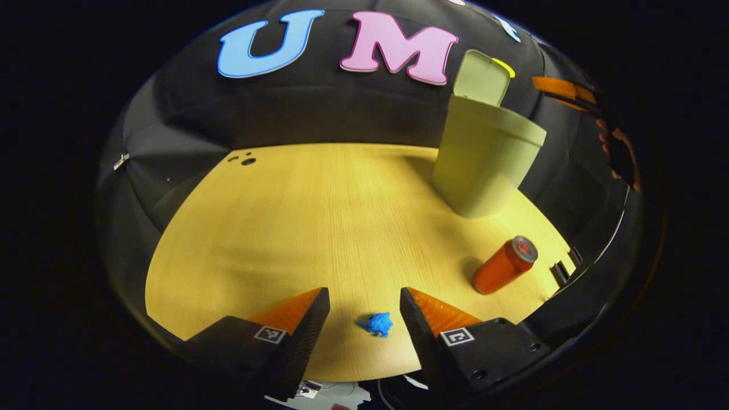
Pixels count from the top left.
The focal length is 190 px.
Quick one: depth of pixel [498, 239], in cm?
31.5 cm
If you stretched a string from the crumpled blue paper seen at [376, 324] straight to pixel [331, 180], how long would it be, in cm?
35.4 cm
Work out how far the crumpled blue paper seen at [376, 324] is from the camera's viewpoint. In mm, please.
163 mm
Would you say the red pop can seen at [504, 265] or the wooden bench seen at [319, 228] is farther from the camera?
the wooden bench
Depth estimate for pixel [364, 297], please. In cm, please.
21.8 cm
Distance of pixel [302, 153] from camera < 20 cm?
no
